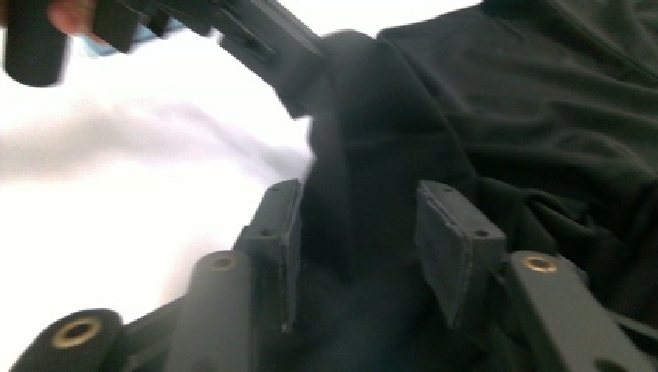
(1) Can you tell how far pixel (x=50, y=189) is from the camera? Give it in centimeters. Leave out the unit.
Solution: 18
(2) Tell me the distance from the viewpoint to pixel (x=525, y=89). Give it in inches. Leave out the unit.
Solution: 8
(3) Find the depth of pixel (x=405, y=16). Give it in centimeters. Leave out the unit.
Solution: 27
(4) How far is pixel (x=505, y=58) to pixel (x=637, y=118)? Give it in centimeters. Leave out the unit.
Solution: 8
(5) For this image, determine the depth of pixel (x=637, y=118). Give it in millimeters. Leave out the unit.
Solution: 172
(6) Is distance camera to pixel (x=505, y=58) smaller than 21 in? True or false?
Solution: True.
